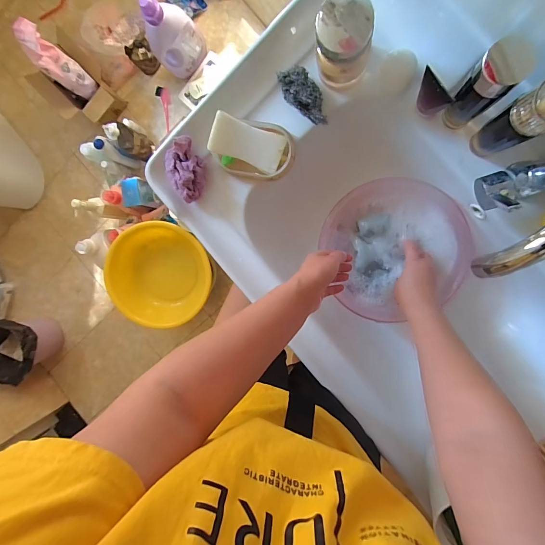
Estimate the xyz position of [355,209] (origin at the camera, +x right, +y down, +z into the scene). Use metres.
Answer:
(0.149, -0.112, 0.580)

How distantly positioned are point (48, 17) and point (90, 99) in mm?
431

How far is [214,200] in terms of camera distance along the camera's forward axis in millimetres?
548

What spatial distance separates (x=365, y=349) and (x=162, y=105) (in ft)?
3.947

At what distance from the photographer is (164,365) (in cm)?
29.0

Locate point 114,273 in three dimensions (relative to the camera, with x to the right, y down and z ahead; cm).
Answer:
(-54.6, 0.2, 111.9)

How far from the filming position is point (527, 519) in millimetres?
230

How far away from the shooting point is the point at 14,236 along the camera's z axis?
4.765 feet

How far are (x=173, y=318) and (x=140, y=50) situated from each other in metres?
0.956

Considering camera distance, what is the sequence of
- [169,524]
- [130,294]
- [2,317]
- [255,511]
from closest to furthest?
[169,524] → [255,511] → [130,294] → [2,317]

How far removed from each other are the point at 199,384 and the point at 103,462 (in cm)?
9.9

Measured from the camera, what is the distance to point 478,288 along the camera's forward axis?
0.588m

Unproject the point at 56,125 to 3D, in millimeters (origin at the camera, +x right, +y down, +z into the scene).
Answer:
(-913, -619, 1368)

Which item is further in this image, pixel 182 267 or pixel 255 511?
pixel 182 267

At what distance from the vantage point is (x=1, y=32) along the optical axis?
1.321 m

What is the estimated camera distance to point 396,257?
56.4 centimetres

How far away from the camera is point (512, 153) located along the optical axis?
0.455m

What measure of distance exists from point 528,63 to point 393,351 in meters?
0.415

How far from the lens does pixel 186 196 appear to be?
20.38 inches

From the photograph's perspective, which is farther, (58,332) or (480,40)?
(58,332)

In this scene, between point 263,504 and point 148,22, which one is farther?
point 148,22

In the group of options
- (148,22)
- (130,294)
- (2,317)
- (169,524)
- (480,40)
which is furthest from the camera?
(2,317)

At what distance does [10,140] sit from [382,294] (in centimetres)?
166.7
